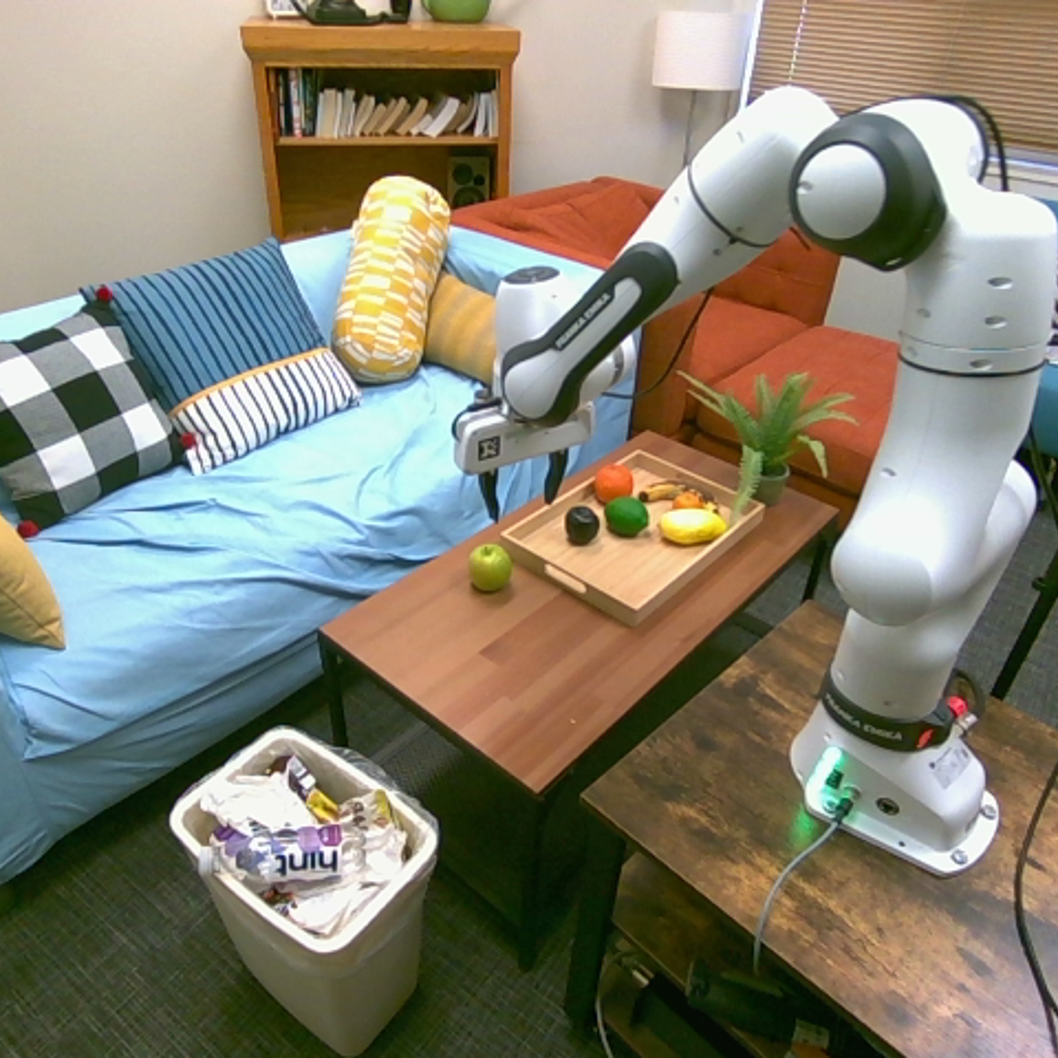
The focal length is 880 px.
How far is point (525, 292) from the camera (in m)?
1.015
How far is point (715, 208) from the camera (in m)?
0.792
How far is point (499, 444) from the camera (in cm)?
114.1
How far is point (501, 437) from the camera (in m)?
1.140
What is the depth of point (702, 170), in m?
0.792
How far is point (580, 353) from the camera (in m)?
0.908
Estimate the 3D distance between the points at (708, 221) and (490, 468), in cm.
46.0
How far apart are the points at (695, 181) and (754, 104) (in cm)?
7.8
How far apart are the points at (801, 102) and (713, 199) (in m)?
0.101
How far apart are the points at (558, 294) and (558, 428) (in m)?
0.210
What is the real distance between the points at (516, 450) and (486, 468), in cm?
4.8
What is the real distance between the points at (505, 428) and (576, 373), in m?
0.223
